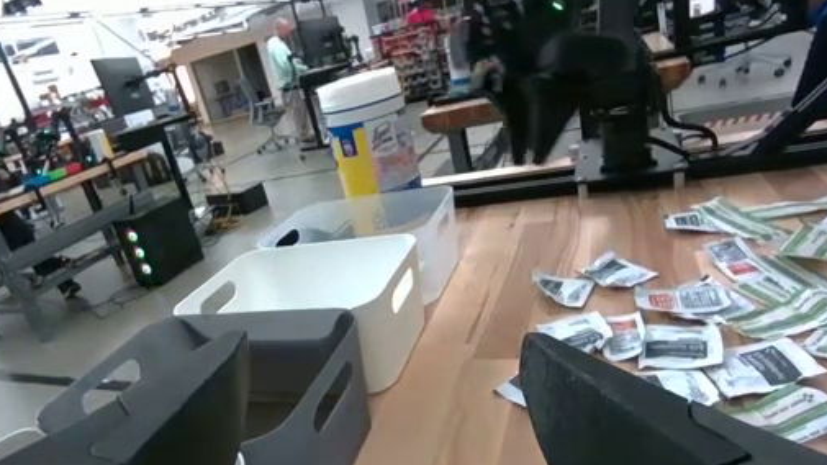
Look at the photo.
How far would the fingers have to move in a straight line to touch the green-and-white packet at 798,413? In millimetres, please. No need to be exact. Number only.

307

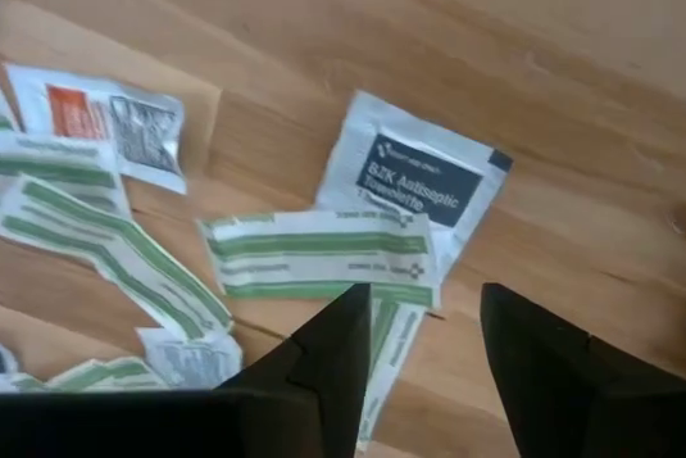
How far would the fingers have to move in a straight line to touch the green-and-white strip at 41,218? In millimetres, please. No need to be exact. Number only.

151

